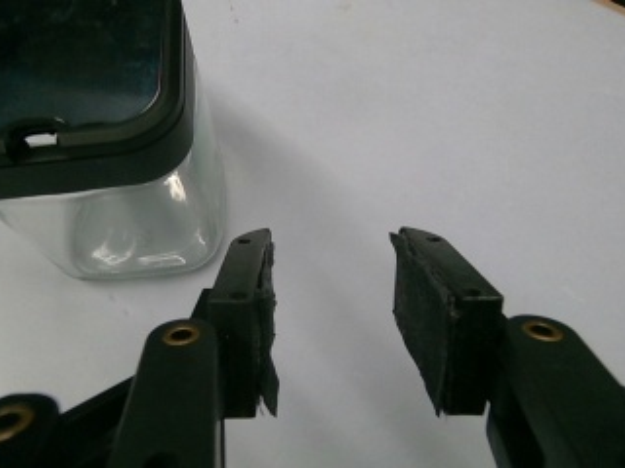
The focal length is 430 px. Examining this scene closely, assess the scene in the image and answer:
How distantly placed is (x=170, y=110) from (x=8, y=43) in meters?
0.061

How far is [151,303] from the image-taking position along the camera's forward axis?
0.174 metres

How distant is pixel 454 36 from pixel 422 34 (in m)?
0.019

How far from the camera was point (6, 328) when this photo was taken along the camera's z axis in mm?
168

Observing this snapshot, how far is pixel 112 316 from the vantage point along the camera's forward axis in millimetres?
170

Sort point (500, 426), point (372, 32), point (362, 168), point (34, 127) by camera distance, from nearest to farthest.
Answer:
point (500, 426) < point (34, 127) < point (362, 168) < point (372, 32)

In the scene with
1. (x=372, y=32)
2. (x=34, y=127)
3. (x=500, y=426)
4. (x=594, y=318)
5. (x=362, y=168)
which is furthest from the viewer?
(x=372, y=32)

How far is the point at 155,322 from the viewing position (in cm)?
17.0

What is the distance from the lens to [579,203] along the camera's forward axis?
0.203m

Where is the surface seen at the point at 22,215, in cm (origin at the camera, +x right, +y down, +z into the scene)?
(-9.3, -0.6, 13.3)

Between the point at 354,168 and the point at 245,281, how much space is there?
140 millimetres

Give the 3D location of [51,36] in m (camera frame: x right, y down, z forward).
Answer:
(-0.083, -0.063, 0.131)

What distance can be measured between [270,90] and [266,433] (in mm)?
174

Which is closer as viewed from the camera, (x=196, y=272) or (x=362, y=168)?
(x=196, y=272)

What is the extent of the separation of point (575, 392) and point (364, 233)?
137 mm

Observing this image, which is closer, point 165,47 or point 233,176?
point 165,47

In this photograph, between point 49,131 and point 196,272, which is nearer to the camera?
point 49,131

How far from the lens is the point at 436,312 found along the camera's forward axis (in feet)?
0.259

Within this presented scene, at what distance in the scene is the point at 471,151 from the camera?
0.217 m

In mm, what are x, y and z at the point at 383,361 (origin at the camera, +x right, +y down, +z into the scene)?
(27, 49, 164)

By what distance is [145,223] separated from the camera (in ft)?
0.496

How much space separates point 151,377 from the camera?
6.0 cm

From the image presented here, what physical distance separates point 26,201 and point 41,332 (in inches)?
2.63
